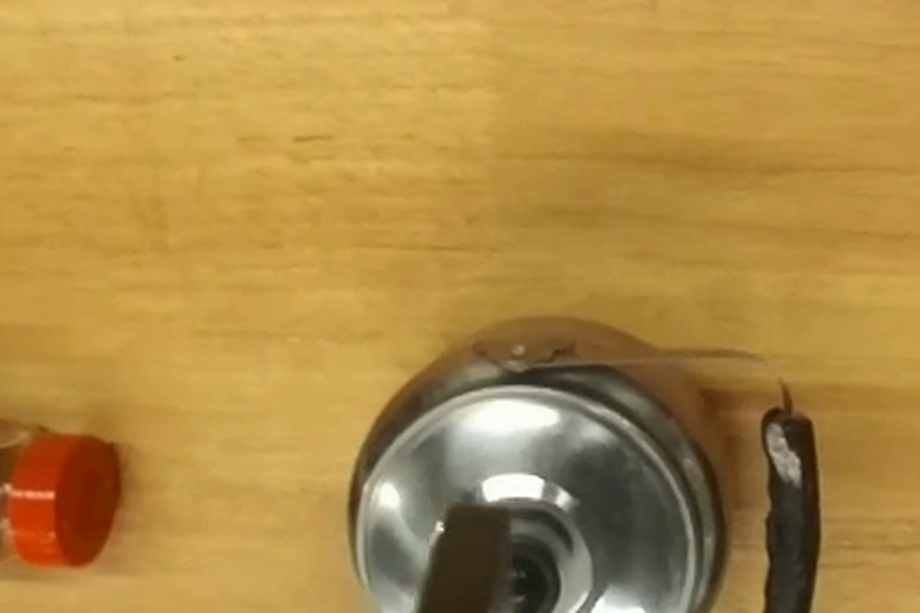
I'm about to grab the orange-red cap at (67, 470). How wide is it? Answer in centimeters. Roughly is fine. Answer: I'd put it at 3 cm.
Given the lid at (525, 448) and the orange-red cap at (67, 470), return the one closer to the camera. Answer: Closer: the lid
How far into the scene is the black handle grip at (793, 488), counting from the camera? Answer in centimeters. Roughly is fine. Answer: The camera is 36 cm from the black handle grip at (793, 488).
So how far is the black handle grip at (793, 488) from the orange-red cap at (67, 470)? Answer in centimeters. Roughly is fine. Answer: They're about 23 cm apart.
